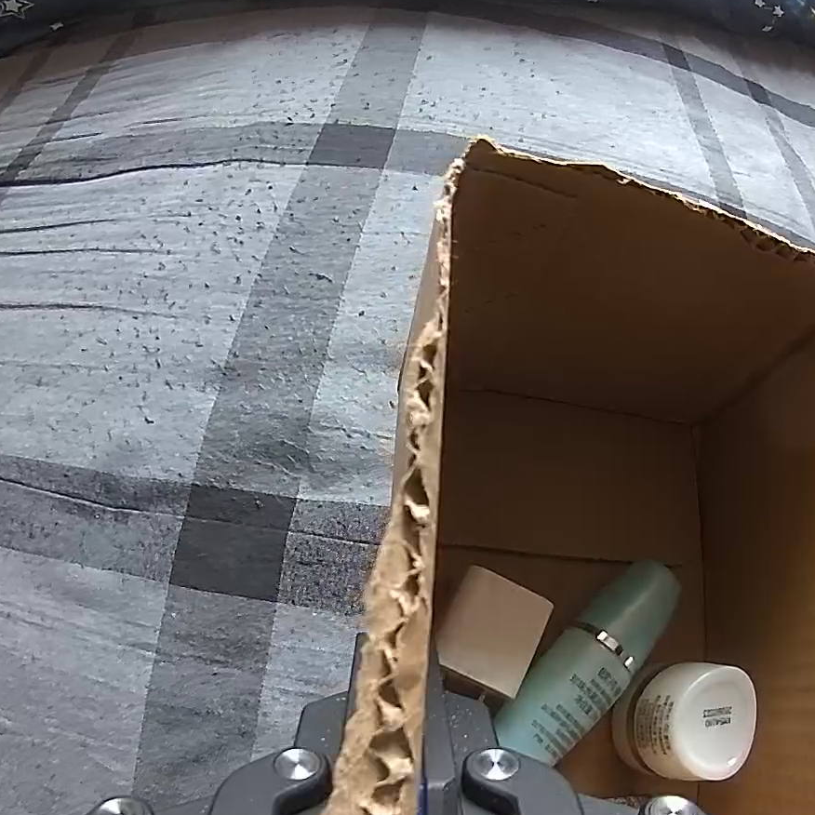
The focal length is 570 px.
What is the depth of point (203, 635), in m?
0.200
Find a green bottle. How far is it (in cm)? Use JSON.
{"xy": [595, 657], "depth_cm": 17.5}
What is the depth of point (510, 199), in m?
0.140
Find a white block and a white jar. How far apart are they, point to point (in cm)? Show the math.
White block: at (490, 629), depth ≈ 17.1 cm
White jar: at (693, 722), depth ≈ 15.7 cm
Offset in the image plane ≈ 7.5 cm
Depth offset = 17.1 - 15.7 = 1.4 cm
Straight-line distance = √(offset in the image plane² + depth offset²) = √(7.5² + 1.4²) = 7.6 cm
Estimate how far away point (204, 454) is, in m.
0.219
